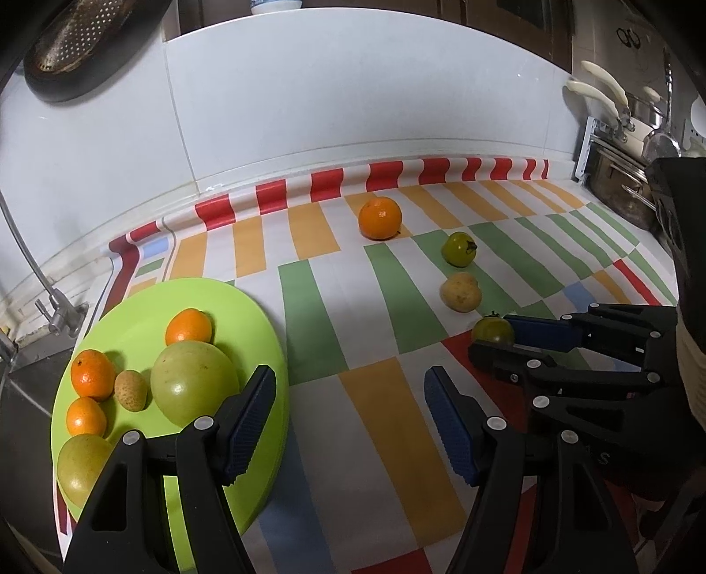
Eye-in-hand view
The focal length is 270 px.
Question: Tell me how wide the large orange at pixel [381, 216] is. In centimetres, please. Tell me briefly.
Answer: 3.9 centimetres wide.

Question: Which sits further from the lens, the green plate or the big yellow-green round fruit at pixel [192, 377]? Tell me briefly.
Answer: Probably the green plate.

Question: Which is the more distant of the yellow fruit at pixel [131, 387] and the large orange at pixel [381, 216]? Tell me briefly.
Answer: My answer is the large orange.

